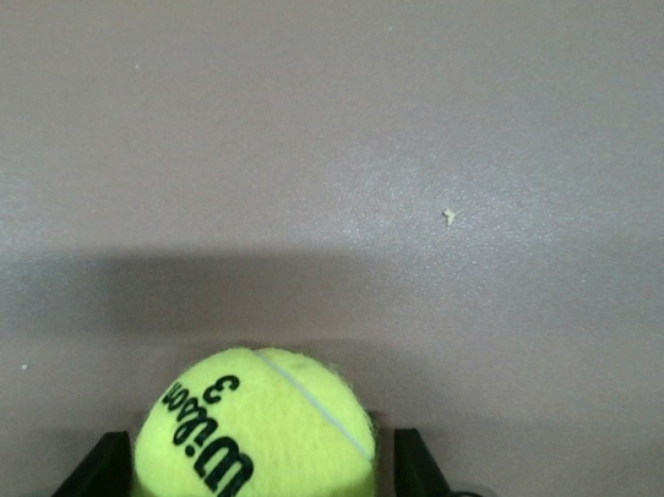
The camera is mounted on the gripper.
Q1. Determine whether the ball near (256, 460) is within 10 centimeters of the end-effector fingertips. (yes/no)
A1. yes

